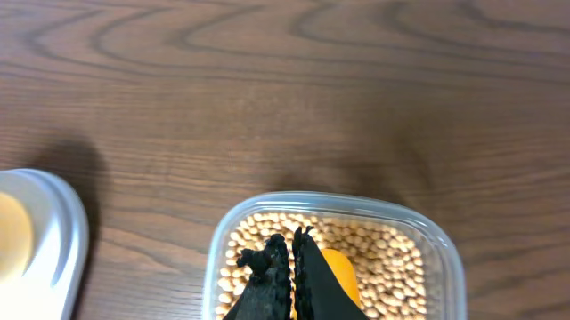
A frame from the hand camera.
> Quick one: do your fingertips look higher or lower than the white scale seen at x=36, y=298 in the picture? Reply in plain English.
In the picture, the fingertips appear higher than the white scale seen at x=36, y=298.
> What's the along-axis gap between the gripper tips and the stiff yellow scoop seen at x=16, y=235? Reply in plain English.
The approach depth from the fingertips to the stiff yellow scoop seen at x=16, y=235 is about 11.5 cm.
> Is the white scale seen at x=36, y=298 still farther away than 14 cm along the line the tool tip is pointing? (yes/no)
No
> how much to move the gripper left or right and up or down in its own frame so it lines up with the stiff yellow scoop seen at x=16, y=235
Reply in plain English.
To line the gripper up with the stiff yellow scoop seen at x=16, y=235 in its own frame, it should move 21.9 cm to the left and 8.4 cm down.
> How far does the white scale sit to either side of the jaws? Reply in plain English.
The off-center distance of the white scale from the gripper centerline is 21.3 cm to the left.
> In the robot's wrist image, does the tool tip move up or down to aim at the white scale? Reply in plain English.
Going by the hand-eye camera, the hand must shift toward the white scale down.
